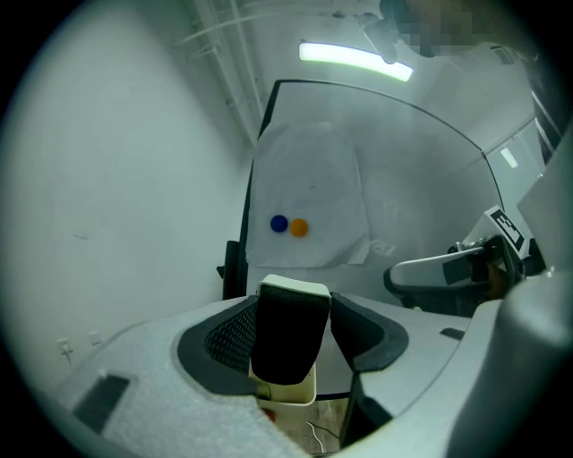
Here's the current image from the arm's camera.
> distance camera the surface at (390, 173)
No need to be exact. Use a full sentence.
The surface at (390, 173) is at a depth of 9 inches.
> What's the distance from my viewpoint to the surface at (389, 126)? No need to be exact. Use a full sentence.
Looking through the camera, the surface at (389, 126) is about 11 inches away.
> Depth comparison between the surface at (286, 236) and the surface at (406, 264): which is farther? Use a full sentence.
Ranking the surface at (286, 236) and the surface at (406, 264) by depth, the farther comes out as the surface at (286, 236).
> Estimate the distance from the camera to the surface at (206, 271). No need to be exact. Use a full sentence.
Looking through the camera, the surface at (206, 271) is about 57 inches away.
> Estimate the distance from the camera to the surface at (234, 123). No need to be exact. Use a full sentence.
Judging by eye, the surface at (234, 123) is 75 inches from the camera.
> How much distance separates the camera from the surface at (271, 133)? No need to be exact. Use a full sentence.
From the lens, the surface at (271, 133) is about 10 inches away.
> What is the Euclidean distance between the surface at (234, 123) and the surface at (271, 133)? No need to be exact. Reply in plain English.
Straight-line distance, the surface at (234, 123) to the surface at (271, 133): 98 inches.
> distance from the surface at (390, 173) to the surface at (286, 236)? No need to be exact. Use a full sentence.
Between the surface at (390, 173) and the surface at (286, 236), the distance is 10 inches.
